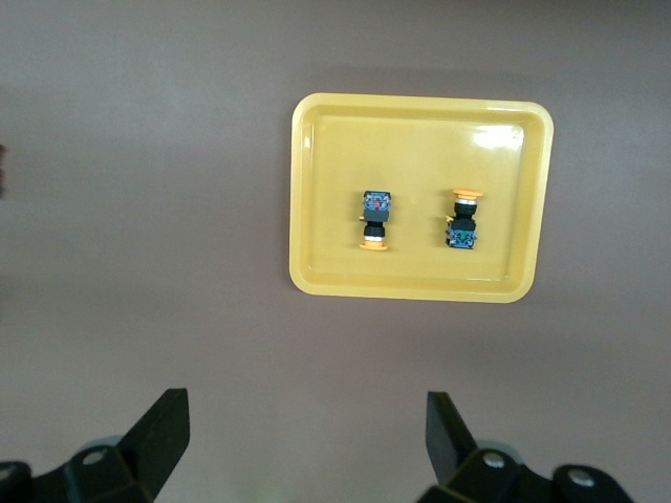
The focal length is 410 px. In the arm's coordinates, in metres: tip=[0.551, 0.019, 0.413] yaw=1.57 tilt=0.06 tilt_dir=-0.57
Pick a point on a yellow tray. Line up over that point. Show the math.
Yellow tray: pixel (419, 104)
Spot straight below the gripper: (336, 246)
Error right in the picture ≈ 0.110 m
Error up in the picture ≈ 0.187 m
Picture right, in the arm's axes = (cos(yaw), sin(yaw)) = (cos(1.57), sin(1.57)) = (0.001, 1.000)
Picture up, in the arm's axes = (-sin(yaw), cos(yaw)) = (-1.000, 0.001)
Move = error right × picture right + error up × picture up = 0.110 × (0.001, 1.000) + 0.187 × (-1.000, 0.001) = (-0.187, 0.110) m
Goal = tip + move = (0.551, 0.019) + (-0.187, 0.110) = (0.364, 0.129) m
Length of the move = √((-0.187)² + 0.110²) = 0.217 m
Already lined up (within 0.02 m)? 0.217 ≥ 0.02, so no
